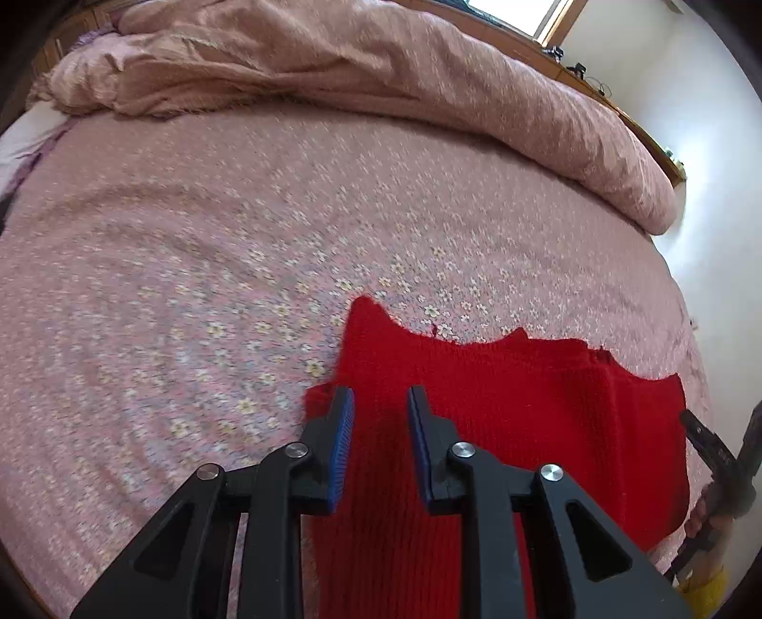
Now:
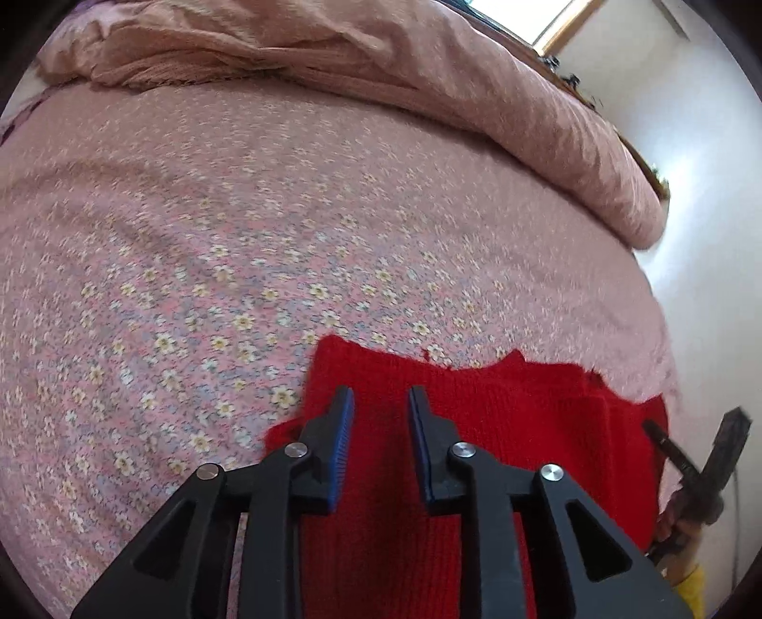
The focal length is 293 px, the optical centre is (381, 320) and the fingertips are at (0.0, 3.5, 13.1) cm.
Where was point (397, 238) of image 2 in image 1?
[409, 237]
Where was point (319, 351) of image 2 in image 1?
[345, 331]
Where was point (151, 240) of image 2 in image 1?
[198, 249]
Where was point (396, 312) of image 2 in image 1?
[409, 299]
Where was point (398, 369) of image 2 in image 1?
[409, 343]
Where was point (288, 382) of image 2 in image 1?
[319, 355]
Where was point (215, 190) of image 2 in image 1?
[249, 206]
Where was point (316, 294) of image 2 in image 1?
[341, 286]
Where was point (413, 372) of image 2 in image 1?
[424, 349]
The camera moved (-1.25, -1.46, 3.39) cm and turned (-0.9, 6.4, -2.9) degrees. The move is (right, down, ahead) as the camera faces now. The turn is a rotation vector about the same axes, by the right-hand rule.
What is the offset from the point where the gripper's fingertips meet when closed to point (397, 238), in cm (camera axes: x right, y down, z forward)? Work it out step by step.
Same point in image 1: (409, 237)
Lens distortion: small
Without the rotation = (409, 237) rotated by (0.9, -6.4, 2.9) degrees = (381, 233)
Shift in x = 381 − 397 = -16 px
Pixels from centre = 381 − 381 = 0 px
Depth = (focal length × move right − pixels from centre × move ahead) / shift = (293 × (-1.25) − 0 × 3.39) / (-16) = (-366.25 − 0) / (-16) = -366.25 / (-16) = 22.9 cm
Right of the camera ≈ 1.3 cm
Down from the camera ≈ -6.6 cm
From the fingertips = (right, down, depth) − fingertips = (1.3, -6.6, 22.9) − (0.0, 3.5, 13.1) = (1.3, -10.1, 9.8) cm
Between the fingers? no
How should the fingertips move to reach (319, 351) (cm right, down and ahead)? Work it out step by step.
Same point in image 1: (345, 331)
Lens distortion: small
Without the rotation = (345, 331) rotated by (0.9, -6.4, 2.9) degrees = (311, 324)
Shift in y = 324 − 351 = -27 px
Pixels from centre = 324 − 320 = 4 px
Depth = (focal length × move down − pixels from centre × move ahead) / shift = (293 × (-1.46) − 4 × 3.39) / (-27) = (-427.78 − 13.56) / (-27) = -441.34 / (-27) = 16.3 cm
Right of the camera = (x − centre x) × depth / focal length = (319 − 381) × 16.3 / 293 = -3.4 cm
Down from the camera = (y − centre y) × depth / focal length = (351 − 320) × 16.3 / 293 = 1.7 cm
From the fingertips = (right, down, depth) − fingertips = (-3.4, 1.7, 16.3) − (0.0, 3.5, 13.1) = (-3.4, -1.8, 3.2) cm
Between the fingers? no
